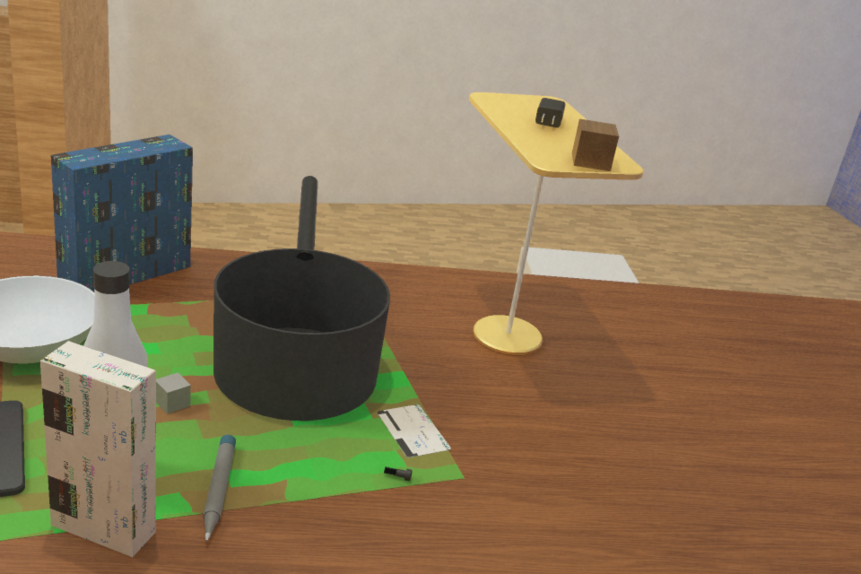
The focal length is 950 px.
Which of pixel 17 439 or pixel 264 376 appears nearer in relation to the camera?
pixel 17 439

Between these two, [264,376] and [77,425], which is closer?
[77,425]

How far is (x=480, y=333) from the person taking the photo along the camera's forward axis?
1.26 meters

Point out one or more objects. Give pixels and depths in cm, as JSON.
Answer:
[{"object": "pot", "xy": [300, 305], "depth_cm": 120.0}, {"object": "card", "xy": [413, 430], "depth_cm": 106.4}]

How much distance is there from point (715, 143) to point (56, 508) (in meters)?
3.80

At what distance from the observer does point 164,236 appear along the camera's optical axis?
1.27 metres

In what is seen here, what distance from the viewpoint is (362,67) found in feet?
11.63

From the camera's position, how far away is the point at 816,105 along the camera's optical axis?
13.979ft

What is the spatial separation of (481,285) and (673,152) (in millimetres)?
2985

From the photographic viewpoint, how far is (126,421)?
0.78 m

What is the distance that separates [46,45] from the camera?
223.3cm

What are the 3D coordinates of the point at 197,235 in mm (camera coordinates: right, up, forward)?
(-829, 184, 3374)

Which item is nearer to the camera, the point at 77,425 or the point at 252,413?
the point at 77,425

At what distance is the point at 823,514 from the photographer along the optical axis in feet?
3.40

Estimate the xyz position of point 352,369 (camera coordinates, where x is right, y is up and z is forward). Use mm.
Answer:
(-86, -91, 1048)

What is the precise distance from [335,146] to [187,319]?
99.78 inches

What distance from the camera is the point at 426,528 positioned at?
3.051 feet

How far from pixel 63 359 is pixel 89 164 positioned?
16.96 inches
